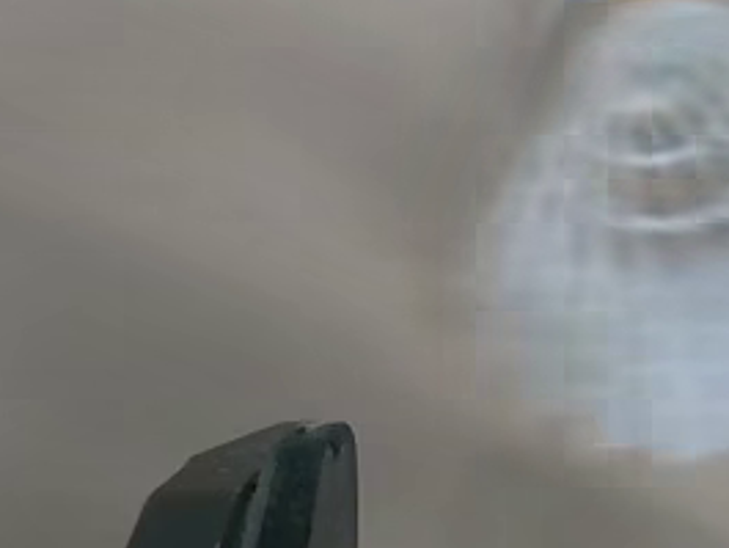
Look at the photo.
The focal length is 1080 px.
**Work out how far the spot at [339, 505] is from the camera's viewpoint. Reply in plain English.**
Looking through the camera, the spot at [339, 505] is about 8.7 centimeters away.

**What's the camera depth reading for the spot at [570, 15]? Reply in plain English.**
From the viewpoint of this photo, the spot at [570, 15] is 17.3 centimeters away.

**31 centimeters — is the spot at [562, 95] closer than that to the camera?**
Yep.

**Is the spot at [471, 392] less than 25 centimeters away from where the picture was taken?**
Yep.

